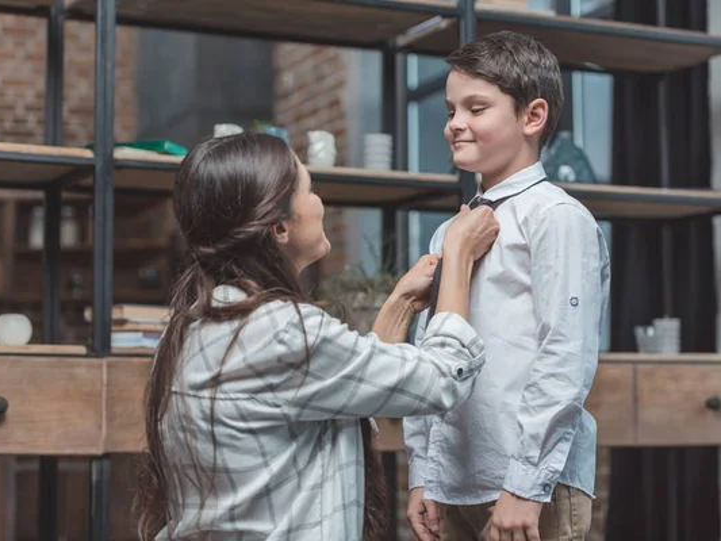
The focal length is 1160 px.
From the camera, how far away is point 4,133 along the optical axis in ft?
21.1

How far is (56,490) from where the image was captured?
10.1 ft

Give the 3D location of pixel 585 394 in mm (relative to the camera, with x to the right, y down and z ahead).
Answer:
(328, 181, 1688)

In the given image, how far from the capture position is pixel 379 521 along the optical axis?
5.23 feet

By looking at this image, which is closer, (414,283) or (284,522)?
(284,522)

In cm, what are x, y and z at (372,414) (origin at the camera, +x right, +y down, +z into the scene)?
(2, 18, 146)

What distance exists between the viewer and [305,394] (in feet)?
4.63

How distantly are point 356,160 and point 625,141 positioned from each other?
1.41 meters

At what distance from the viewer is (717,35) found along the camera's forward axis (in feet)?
11.5

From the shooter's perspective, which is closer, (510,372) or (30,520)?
(510,372)

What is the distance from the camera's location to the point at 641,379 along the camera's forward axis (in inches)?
125

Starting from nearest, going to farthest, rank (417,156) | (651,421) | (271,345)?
(271,345) < (651,421) < (417,156)

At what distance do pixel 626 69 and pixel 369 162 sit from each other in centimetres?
109

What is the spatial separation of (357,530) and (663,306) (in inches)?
101

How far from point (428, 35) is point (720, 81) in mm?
1022

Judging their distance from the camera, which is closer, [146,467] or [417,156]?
[146,467]

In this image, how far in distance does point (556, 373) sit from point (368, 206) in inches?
77.3

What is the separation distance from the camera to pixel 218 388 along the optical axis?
141 centimetres

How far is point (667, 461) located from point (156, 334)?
1.80 m

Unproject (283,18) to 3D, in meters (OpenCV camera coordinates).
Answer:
(-0.22, -0.72, 3.28)

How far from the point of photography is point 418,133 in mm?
4959

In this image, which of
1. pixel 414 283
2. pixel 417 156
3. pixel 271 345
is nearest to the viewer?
pixel 271 345

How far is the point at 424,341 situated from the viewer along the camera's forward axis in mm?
1531
